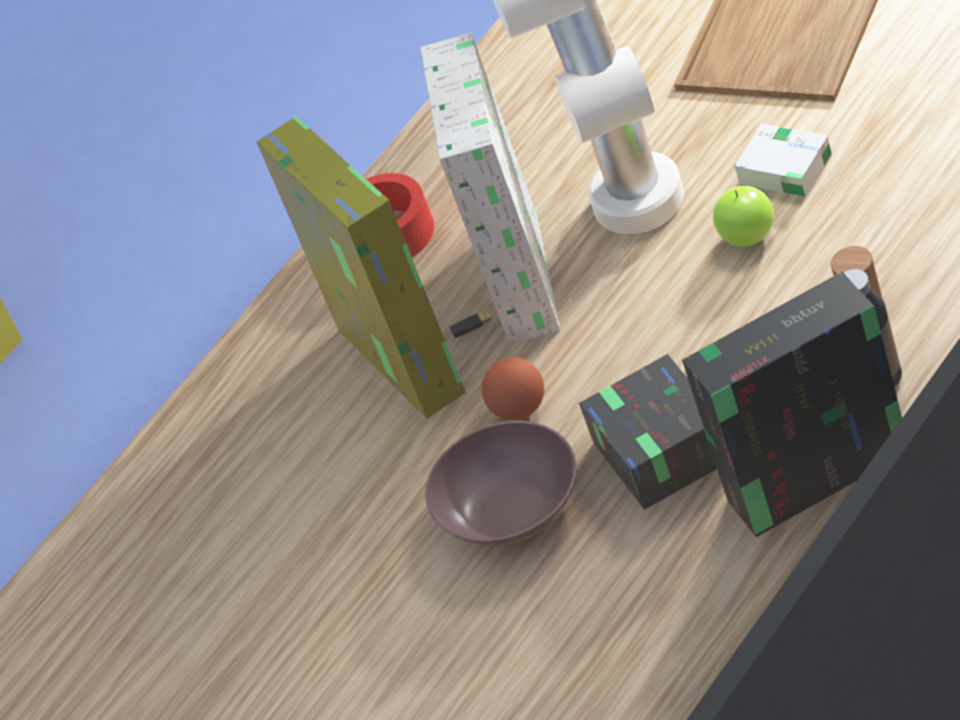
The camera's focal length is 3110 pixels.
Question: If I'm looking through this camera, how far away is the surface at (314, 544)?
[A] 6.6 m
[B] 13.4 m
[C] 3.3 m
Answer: [C]

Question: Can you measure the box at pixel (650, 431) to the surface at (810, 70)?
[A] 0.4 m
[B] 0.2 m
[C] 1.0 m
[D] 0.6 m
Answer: [D]

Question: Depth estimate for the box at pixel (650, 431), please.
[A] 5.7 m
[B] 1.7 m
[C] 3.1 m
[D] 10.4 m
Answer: [C]

